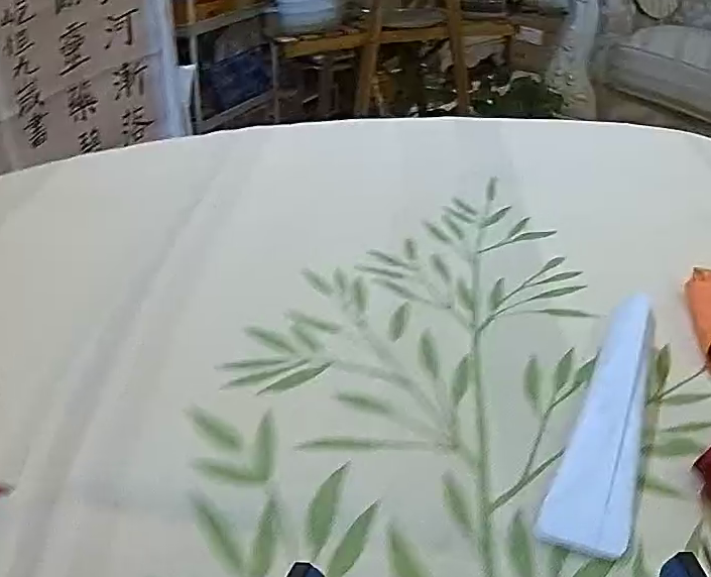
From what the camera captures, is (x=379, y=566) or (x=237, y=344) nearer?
(x=379, y=566)

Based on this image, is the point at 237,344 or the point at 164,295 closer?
the point at 237,344

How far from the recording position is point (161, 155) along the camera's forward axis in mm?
365

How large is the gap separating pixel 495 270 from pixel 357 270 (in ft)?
0.176

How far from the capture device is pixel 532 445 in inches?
6.47

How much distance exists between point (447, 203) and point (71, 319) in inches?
6.81

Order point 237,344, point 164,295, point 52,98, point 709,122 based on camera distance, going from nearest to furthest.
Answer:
point 237,344 < point 164,295 < point 52,98 < point 709,122

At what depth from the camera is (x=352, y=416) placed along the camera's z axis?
0.590 ft

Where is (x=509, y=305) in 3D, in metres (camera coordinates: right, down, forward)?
(0.055, 0.006, 0.219)

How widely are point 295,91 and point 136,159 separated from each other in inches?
51.80

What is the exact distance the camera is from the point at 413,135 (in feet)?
1.176

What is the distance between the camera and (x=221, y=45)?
4.647 feet

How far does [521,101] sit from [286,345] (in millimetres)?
1476

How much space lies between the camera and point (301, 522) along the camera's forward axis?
150 millimetres

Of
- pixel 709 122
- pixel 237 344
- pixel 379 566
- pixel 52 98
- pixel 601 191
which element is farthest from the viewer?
pixel 709 122

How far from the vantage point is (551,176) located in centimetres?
30.8

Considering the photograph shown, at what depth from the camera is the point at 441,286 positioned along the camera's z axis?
0.755ft

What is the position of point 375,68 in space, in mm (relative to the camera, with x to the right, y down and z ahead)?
(25, -479, 1289)

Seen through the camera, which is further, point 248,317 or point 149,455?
point 248,317

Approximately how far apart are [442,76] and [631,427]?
4.580 ft

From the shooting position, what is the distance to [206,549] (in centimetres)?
14.5

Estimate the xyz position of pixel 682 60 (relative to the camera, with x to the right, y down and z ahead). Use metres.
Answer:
(0.787, -0.632, 1.363)
